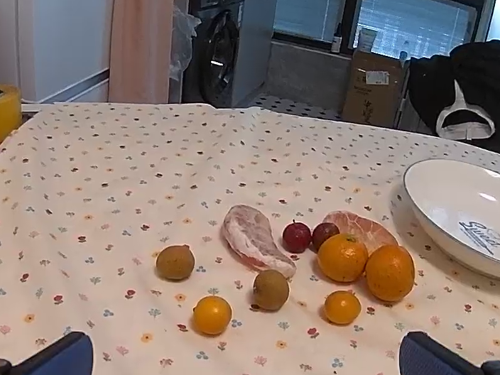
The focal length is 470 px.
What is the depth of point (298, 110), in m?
2.782
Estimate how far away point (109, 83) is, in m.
1.257
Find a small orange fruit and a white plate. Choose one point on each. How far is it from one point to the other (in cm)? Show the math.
Small orange fruit: at (342, 254), depth ≈ 35.0 cm
White plate: at (492, 223), depth ≈ 46.8 cm
Difference across the image ≈ 19.9 cm
Depth difference = 46.8 - 35.0 = 11.8 cm
Straight-line distance = √(difference across the image² + depth difference²) = √(19.9² + 11.8²) = 23.1 cm
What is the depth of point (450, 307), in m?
0.349
